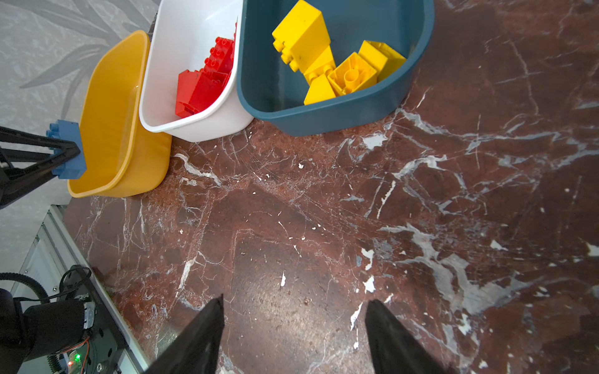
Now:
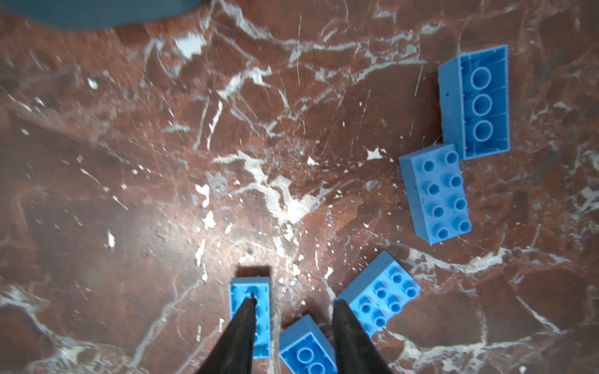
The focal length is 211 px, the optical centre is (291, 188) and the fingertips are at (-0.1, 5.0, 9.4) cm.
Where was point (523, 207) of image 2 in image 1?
out of view
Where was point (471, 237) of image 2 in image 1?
out of view
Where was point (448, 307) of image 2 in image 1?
out of view
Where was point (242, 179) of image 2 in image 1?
[409, 251]
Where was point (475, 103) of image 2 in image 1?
out of view
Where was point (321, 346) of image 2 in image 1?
out of view
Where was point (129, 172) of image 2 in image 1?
[309, 227]
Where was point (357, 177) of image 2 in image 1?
[574, 275]
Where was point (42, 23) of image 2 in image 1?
[283, 133]
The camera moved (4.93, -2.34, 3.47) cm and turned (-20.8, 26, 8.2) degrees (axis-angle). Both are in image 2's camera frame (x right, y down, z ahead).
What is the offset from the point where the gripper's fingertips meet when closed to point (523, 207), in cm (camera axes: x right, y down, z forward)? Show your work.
In image 1: out of view, so can't triangulate
Depth by eye ≈ 17.4 cm
Right of the camera = (x - centre x) * depth / focal length = (523 - 291) * 17.4 / 211 = 19.1 cm
Down from the camera = (y - centre y) * depth / focal length = (207 - 188) * 17.4 / 211 = 1.6 cm
From the fingertips = (right, down, depth) - fingertips = (19.1, 1.6, 17.4) - (-0.1, 5.0, 9.4) = (19.2, -3.4, 8.0) cm
Between the fingers? no
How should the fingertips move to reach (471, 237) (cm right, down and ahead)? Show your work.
In image 1: out of view, so can't triangulate
Depth by eye ≈ 17.8 cm
Right of the camera ≈ 15.2 cm
Down from the camera ≈ 3.8 cm
From the fingertips = (right, down, depth) - fingertips = (15.2, 3.8, 17.8) - (-0.1, 5.0, 9.4) = (15.3, -1.2, 8.4) cm
Between the fingers? no
